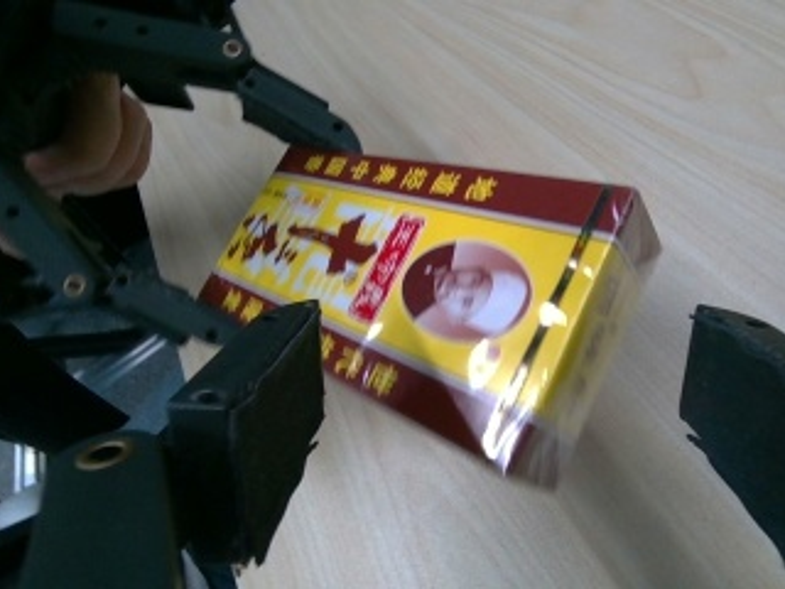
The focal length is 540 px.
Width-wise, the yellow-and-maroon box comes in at 2.2 inches.
